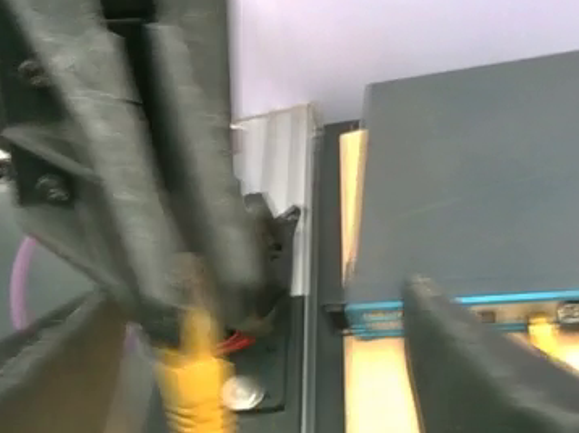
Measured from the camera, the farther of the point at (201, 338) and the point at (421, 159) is the point at (421, 159).
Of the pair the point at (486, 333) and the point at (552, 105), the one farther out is the point at (552, 105).
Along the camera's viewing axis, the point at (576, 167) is 499 millimeters out.
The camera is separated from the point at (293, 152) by 691 millimeters.
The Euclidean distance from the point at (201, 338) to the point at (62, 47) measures 64 millimeters.
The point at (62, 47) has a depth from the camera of 127 millimeters.
